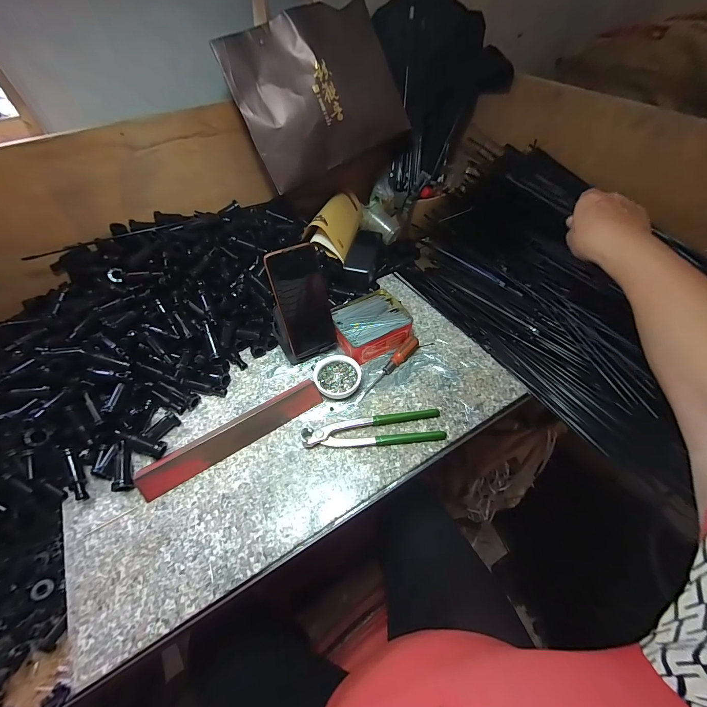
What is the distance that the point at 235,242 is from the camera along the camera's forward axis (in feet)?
1.959

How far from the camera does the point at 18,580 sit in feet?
1.226

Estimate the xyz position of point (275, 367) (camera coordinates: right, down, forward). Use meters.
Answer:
(-0.133, 0.024, 0.546)

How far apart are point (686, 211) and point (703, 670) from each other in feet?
1.981

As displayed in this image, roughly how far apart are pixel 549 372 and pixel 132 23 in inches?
33.93

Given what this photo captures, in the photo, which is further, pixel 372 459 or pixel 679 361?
pixel 372 459

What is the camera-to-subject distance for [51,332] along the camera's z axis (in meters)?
0.517

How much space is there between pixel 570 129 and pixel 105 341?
0.880 meters

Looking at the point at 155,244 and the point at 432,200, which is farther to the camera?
the point at 432,200

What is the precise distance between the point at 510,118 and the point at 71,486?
986mm

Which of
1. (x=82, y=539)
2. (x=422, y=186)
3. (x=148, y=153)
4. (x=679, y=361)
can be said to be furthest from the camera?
(x=422, y=186)

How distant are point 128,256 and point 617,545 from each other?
45.64 inches

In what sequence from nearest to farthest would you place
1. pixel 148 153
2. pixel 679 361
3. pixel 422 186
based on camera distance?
pixel 679 361 < pixel 148 153 < pixel 422 186

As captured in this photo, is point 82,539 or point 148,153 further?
point 148,153

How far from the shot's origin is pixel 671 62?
28.74 inches

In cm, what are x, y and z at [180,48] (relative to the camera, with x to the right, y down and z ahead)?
(-29.4, -51.6, 54.6)

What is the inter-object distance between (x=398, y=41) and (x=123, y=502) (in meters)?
0.940

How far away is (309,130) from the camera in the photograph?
553 mm

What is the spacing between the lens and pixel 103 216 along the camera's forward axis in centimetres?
55.9

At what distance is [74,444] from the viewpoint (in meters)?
0.459

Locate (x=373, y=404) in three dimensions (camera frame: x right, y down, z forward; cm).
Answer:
(3.1, 7.9, 49.5)

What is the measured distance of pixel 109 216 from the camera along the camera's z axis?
564 mm

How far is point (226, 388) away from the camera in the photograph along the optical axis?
514 millimetres
